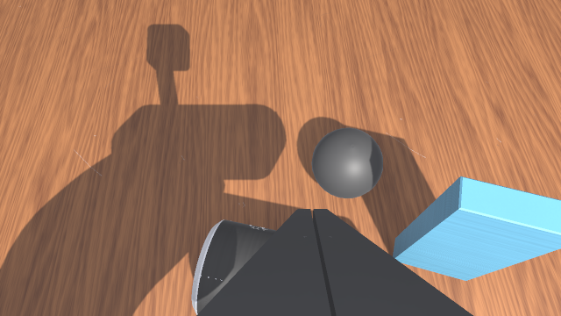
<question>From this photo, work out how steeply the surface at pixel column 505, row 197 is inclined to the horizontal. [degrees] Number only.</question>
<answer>0</answer>
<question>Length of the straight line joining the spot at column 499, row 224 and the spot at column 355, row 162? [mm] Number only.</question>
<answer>106</answer>
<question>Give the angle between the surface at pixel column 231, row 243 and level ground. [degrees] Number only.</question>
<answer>21</answer>
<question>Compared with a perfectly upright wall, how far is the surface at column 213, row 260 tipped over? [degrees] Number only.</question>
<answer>88</answer>
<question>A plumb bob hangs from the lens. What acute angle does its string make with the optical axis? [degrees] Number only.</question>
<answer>27</answer>
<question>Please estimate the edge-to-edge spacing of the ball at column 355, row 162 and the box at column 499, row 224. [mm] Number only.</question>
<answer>38</answer>
